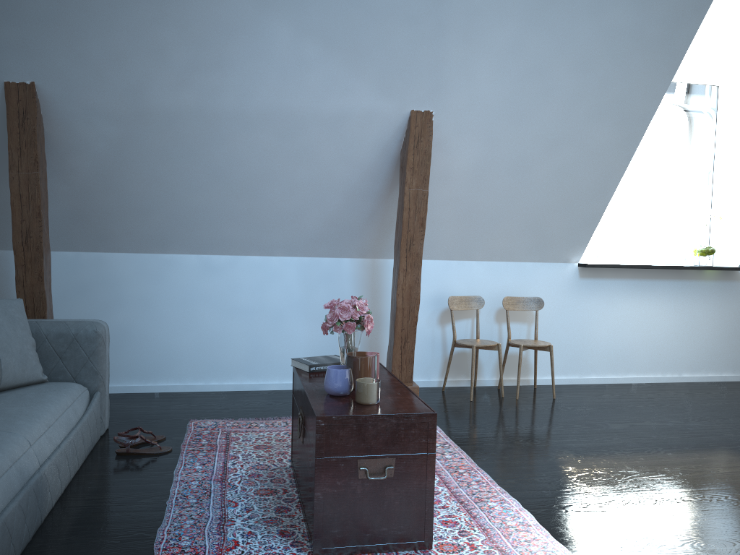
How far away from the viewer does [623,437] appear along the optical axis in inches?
144

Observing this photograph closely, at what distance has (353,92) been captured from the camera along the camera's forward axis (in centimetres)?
370

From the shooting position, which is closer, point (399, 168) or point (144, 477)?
point (144, 477)

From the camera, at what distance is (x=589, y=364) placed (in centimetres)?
506

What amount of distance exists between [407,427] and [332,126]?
7.18ft

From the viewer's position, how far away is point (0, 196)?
386 cm

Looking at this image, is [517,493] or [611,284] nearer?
[517,493]

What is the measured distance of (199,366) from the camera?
14.6 feet

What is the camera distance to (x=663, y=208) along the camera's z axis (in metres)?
20.0

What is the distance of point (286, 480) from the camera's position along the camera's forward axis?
2.87m

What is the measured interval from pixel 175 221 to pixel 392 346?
1.63 metres

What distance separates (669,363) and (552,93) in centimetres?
260

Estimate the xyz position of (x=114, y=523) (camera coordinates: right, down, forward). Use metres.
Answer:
(-0.95, 0.92, 2.39)

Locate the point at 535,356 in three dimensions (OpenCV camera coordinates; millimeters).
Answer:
(1240, 592, 4791)

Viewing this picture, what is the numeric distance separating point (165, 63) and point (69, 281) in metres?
1.68

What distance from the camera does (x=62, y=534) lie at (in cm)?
230

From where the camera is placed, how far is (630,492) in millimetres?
2842

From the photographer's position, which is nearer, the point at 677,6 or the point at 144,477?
the point at 144,477

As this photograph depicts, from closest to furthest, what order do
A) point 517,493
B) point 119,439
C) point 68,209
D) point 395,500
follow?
point 395,500 → point 517,493 → point 119,439 → point 68,209

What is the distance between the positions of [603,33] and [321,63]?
1612mm

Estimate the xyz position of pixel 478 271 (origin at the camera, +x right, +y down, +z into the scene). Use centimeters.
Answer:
(81, -5, 482)

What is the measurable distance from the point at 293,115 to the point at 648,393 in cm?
328

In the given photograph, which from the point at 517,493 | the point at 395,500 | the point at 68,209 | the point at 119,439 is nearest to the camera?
the point at 395,500
